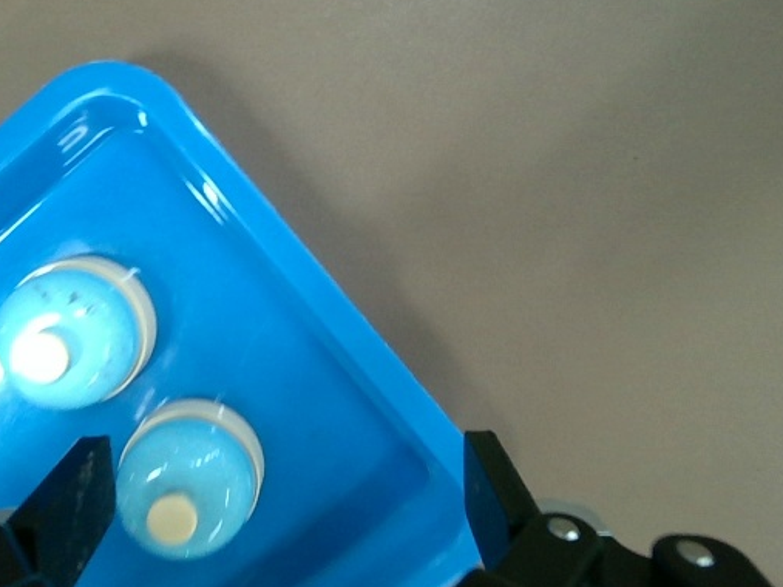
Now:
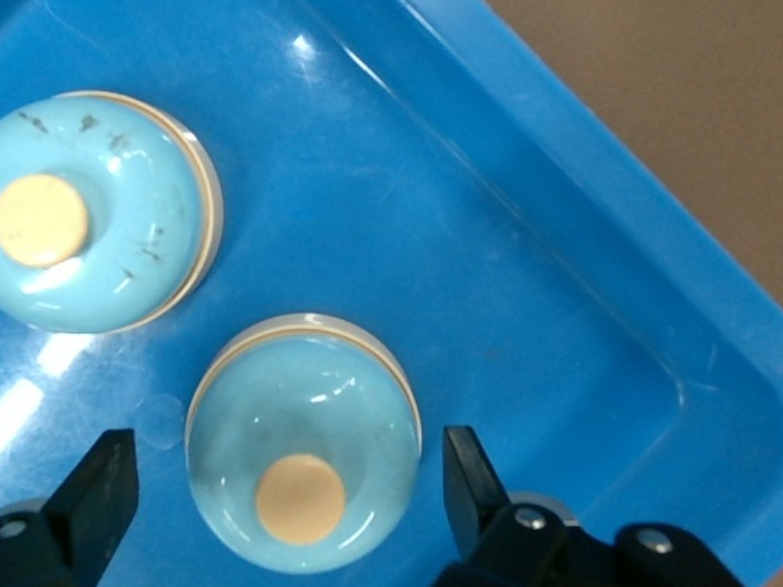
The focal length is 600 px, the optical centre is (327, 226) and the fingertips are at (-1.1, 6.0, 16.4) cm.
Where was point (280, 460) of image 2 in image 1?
[163, 496]
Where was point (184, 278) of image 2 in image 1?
[124, 380]
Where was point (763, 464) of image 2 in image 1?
[455, 524]
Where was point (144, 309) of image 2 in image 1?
[99, 397]
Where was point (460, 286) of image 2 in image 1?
[299, 393]
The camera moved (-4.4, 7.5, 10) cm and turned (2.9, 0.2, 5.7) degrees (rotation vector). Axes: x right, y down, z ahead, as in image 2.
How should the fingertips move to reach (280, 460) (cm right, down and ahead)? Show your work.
Match in image 1: (163, 496)
Lens distortion: small
Corrected for the turn = (163, 496) rotated by (-2.9, -0.2, -5.7) degrees = (186, 549)
Shift in x = 186 - 280 = -94 px
Pixels from centre = 186 - 327 = -141 px
Depth = (focal length * move right - pixels from centre * move ahead) / shift = (600 * (-4.4) - (-141) * 10) / (-94) = (-2640 - (-1410)) / (-94) = -1230 / (-94) = 13.1 cm
Right of the camera = (x - centre x) * depth / focal length = (280 - 327) * 13.1 / 600 = -1.0 cm
Down from the camera = (y - centre y) * depth / focal length = (460 - 226) * 13.1 / 600 = 5.1 cm
From the fingertips = (right, down, depth) - fingertips = (-1.0, 5.1, 13.1) - (-1.1, 6.0, 16.4) = (0.1, -0.9, -3.3) cm
Between the fingers? maybe
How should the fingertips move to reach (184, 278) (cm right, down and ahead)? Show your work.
Match in image 1: (124, 380)
Lens distortion: small
Corrected for the turn = (124, 380) rotated by (-2.9, -0.2, -5.7) degrees = (137, 433)
Shift in y = 433 - 278 = 155 px
Pixels from centre = 433 - 226 = 207 px
Depth = (focal length * move down - pixels from centre * move ahead) / shift = (600 * 7.5 - 207 * 10) / 155 = (4500 - 2070) / 155 = 2430 / 155 = 15.7 cm
Right of the camera = (x - centre x) * depth / focal length = (184 - 327) * 15.7 / 600 = -3.7 cm
Down from the camera = (y - centre y) * depth / focal length = (278 - 226) * 15.7 / 600 = 1.4 cm
From the fingertips = (right, down, depth) - fingertips = (-3.7, 1.4, 15.7) - (-1.1, 6.0, 16.4) = (-2.6, -4.6, -0.7) cm
Between the fingers? no
